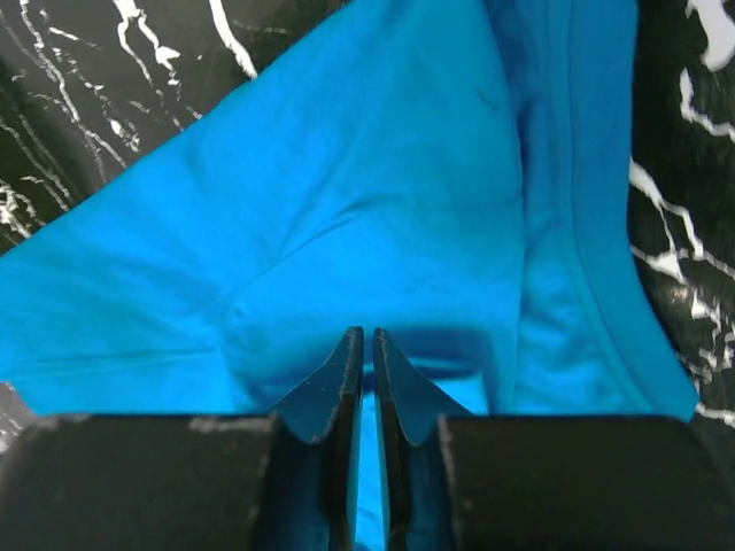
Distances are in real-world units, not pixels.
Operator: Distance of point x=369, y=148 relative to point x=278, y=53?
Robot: ~5.3 centimetres
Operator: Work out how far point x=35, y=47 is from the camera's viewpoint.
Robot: ~22.1 centimetres
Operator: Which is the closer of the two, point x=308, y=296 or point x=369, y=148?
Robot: point x=369, y=148
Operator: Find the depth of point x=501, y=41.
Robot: ~12.9 centimetres
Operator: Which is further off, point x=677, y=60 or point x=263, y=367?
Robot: point x=263, y=367
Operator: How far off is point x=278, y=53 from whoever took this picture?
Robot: ~16.9 centimetres
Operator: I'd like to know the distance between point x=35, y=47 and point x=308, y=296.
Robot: ~18.5 centimetres
